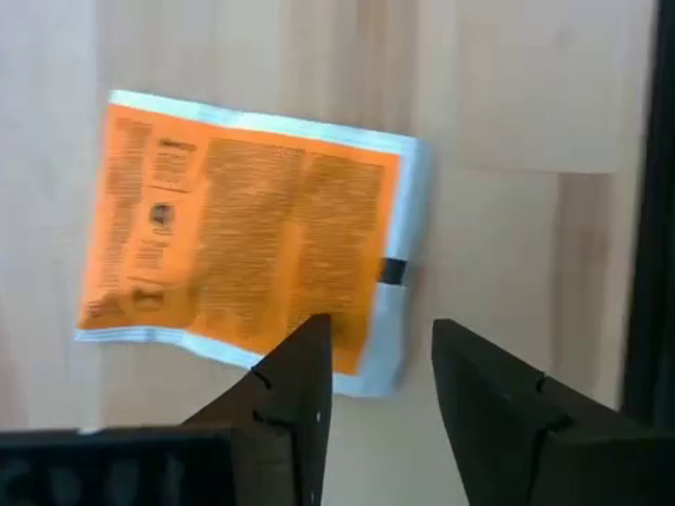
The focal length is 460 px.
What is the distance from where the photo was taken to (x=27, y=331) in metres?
0.118

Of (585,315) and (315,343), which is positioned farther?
(585,315)

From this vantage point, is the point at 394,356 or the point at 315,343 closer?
the point at 315,343

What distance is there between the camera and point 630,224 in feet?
0.406

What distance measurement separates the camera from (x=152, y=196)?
0.374 feet

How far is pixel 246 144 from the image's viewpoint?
11.3 cm

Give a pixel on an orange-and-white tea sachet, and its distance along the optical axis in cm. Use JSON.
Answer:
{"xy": [245, 241], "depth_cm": 11.5}

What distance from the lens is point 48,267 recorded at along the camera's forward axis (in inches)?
4.56

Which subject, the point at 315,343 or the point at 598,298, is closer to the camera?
the point at 315,343

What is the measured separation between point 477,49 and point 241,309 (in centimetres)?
9.0

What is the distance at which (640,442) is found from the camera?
4.2cm

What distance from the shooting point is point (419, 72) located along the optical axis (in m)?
0.116

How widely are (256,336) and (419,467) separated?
0.060 metres

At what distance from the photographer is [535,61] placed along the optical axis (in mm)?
118

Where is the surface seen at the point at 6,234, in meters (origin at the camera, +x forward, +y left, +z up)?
(0.114, 0.083, 0.005)

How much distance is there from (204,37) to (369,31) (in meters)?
0.041

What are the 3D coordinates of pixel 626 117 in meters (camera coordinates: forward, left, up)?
(0.121, -0.078, 0.037)
